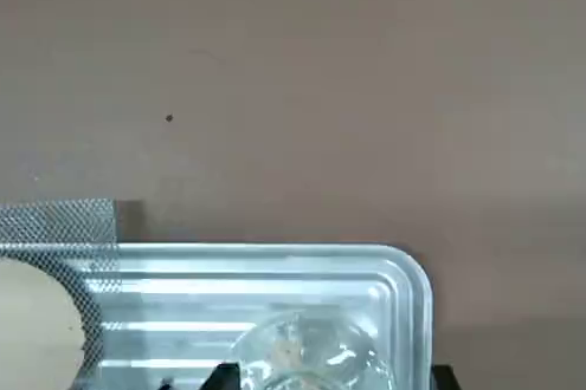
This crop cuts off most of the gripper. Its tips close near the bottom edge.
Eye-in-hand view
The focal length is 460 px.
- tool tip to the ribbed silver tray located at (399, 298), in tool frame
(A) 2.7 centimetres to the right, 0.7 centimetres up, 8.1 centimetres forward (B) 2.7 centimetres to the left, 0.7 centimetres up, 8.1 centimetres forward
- (A)
